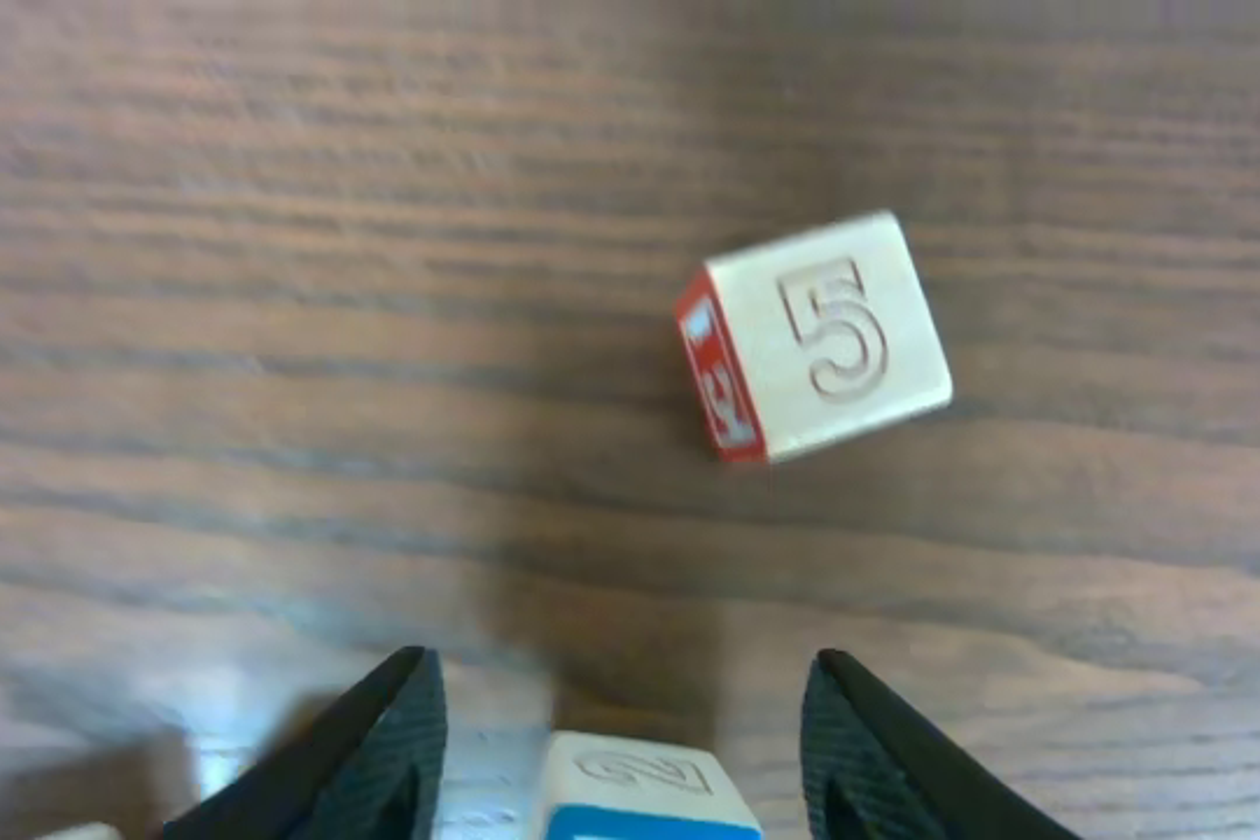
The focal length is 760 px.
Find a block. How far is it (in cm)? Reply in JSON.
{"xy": [806, 318], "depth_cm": 10.8}
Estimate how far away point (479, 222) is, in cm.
13.5
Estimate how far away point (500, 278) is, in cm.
13.5
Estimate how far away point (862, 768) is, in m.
0.074
